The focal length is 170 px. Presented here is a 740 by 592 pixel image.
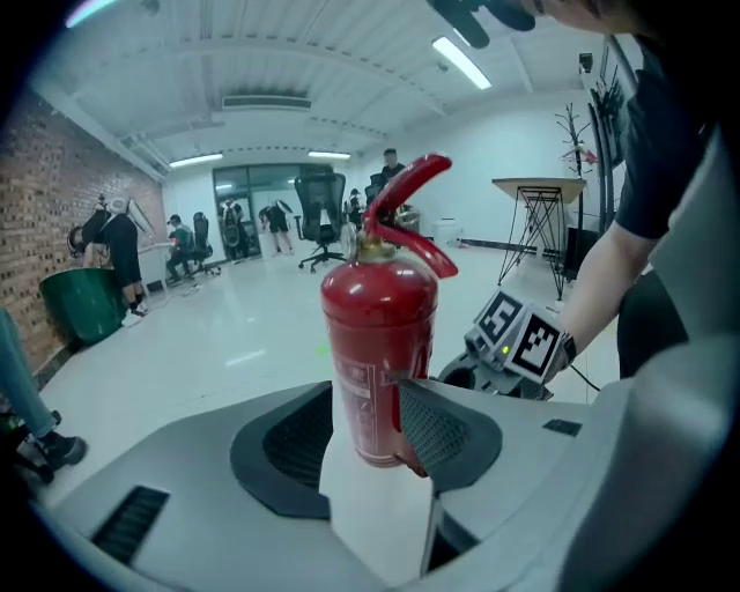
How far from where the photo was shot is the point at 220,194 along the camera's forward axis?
3423 mm

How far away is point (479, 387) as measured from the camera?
0.159 m

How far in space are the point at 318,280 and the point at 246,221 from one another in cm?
409.5

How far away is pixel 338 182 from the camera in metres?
1.578

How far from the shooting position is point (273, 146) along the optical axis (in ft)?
11.387

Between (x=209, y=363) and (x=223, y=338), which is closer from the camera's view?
(x=209, y=363)

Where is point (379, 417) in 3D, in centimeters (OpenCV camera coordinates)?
(1.9, 16.1, 18.7)

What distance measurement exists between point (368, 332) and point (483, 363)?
0.151 metres

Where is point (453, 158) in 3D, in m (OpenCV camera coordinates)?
(1.740, -2.551, 2.718)

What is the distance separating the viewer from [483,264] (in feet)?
5.675

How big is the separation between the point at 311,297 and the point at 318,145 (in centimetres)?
491.9

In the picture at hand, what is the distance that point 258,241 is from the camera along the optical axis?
4288 millimetres

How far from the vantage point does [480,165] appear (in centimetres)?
239.1

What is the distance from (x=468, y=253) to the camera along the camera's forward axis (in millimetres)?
2295

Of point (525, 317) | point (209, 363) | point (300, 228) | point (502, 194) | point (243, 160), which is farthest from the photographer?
point (243, 160)

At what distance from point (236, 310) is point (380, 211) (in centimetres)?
129.4

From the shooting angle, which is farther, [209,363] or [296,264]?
[296,264]
